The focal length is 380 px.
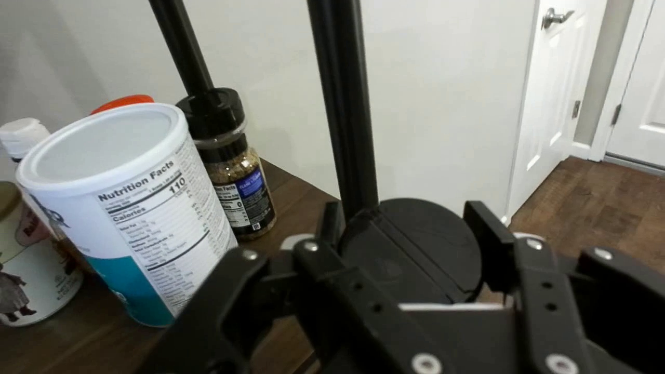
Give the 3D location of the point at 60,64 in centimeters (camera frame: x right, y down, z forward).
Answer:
(-31.6, -14.2, 43.8)

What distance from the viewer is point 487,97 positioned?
1257 mm

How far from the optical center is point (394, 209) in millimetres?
162

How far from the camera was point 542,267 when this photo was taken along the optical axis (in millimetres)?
107

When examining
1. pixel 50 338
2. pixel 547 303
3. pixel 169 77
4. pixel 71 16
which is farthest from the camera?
pixel 169 77

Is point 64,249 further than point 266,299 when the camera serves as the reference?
Yes

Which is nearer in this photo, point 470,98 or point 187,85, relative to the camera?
point 187,85

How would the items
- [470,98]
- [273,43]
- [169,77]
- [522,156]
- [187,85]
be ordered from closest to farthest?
1. [187,85]
2. [169,77]
3. [273,43]
4. [470,98]
5. [522,156]

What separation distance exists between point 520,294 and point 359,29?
6.68 inches

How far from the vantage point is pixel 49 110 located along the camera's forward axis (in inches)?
17.56

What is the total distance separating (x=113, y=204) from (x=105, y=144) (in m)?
0.05

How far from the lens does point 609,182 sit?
203.8 centimetres

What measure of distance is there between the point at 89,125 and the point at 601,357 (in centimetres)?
31.5

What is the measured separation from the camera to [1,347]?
0.994 feet

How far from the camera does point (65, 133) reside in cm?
26.8

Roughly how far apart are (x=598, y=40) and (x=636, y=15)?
0.17 meters

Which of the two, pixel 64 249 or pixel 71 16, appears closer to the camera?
pixel 64 249

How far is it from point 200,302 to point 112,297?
289 millimetres

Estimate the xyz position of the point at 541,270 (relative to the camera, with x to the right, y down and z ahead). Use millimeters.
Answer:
(55, 22, 102)

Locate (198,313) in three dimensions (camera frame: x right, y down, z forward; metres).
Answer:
(-0.033, 0.030, 0.091)

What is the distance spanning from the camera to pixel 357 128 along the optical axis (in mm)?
246

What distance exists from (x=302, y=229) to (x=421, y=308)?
273mm

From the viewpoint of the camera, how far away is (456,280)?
137 millimetres
